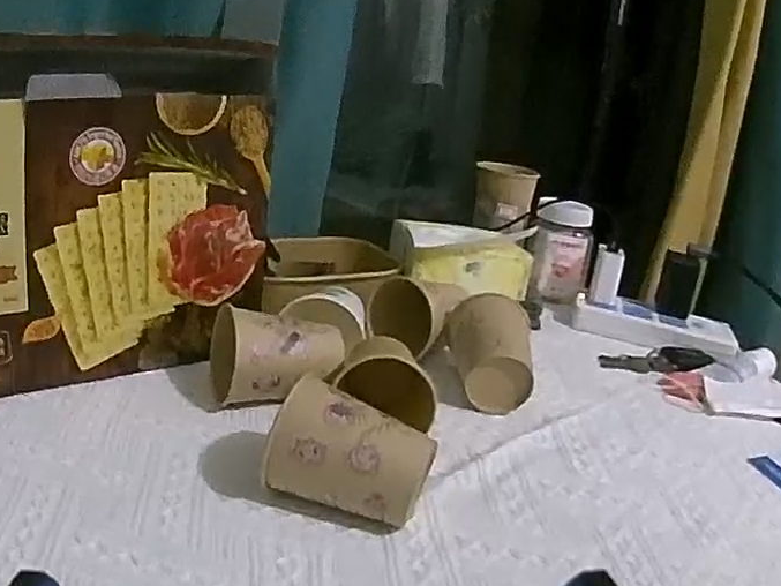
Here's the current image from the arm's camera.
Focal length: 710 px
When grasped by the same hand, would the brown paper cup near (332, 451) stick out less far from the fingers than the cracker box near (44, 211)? yes
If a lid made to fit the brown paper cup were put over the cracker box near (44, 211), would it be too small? yes
